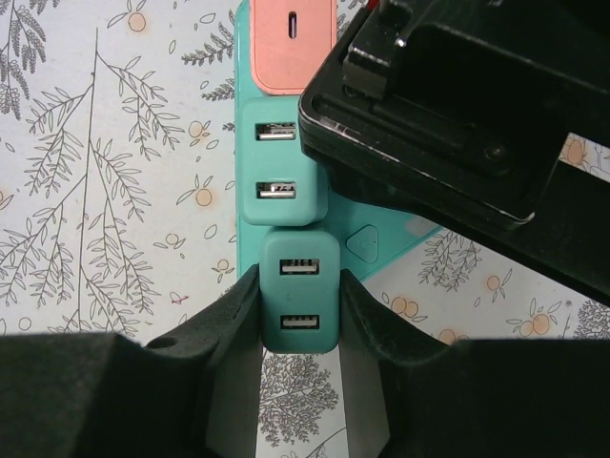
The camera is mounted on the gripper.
Need depth of the plug at (298,298) from the camera. Answer: About 12.1 centimetres.
Say whether the salmon button at (292,34) is located less than 20 centimetres from the camera that shot this. True or false? Answer: True
Depth estimate for the surface at (381,234), please. Answer: Depth: 16.1 centimetres.
Range to the surface at (152,273)? Answer: Close to 19.0 centimetres.
With the surface at (382,80) as zero, what's the depth of the surface at (66,25)? Answer: The surface at (66,25) is 10.4 centimetres farther back.
which of the strip at (366,243) and the surface at (453,143) does the camera see from farther away Answer: It would be the strip at (366,243).
Please give distance of the plug at (298,298) from the salmon button at (292,34). Answer: About 8.3 centimetres apart.
